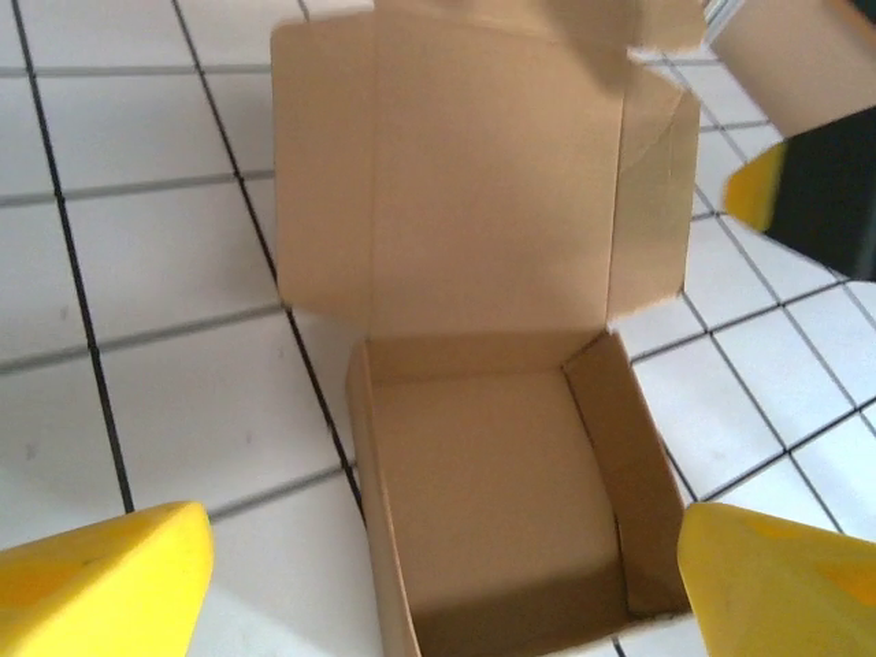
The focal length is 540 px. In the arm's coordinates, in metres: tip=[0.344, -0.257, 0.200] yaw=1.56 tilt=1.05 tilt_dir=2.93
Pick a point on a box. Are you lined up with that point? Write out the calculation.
Box: pixel (485, 171)
Going straight down, the gripper lands at: (302, 611)
Offset right in the picture ≈ 0.052 m
Offset up in the picture ≈ 0.192 m
Picture right, in the arm's axes = (cos(yaw), sin(yaw)) = (cos(1.56), sin(1.56)) = (0.011, 1.000)
Picture up, in the arm's axes = (-sin(yaw), cos(yaw)) = (-1.000, 0.011)
Move = offset right * picture right + offset up * picture up = 0.052 * (0.011, 1.000) + 0.192 * (-1.000, 0.011) = (-0.191, 0.054) m
Target = tip + move = (0.344, -0.257) + (-0.191, 0.054) = (0.153, -0.203) m
Length of the move = sqrt((-0.191)^2 + 0.054^2) = 0.198 m
Lined up (within 0.02 m)? 0.198 >= 0.02, so no
